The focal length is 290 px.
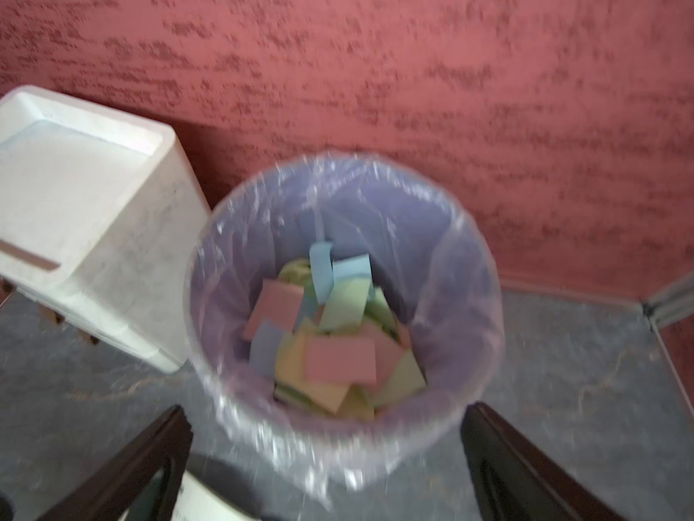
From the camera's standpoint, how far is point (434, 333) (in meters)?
0.288

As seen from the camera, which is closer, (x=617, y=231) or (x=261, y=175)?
(x=261, y=175)

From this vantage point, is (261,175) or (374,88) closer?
(261,175)

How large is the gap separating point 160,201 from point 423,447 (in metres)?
0.326

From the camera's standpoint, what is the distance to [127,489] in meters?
0.064

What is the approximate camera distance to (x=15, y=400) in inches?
15.84

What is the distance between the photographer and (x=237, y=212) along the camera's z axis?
0.865 ft

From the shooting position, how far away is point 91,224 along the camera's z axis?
0.283 meters

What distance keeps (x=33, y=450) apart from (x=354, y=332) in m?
0.476

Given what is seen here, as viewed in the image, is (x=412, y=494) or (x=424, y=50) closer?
(x=424, y=50)

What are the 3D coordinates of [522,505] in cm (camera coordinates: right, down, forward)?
(4.2, 5.6, 7.6)

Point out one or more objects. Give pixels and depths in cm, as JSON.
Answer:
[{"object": "lined waste bin", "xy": [470, 252], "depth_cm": 25.7}]

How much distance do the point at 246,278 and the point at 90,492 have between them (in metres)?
0.247

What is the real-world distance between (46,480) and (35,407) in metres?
0.103

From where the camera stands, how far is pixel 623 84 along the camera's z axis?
0.308 m

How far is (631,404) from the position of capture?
0.462 m

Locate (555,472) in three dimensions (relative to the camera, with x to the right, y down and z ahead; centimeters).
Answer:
(4.7, 4.5, 7.1)

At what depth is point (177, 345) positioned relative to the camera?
16.10 inches
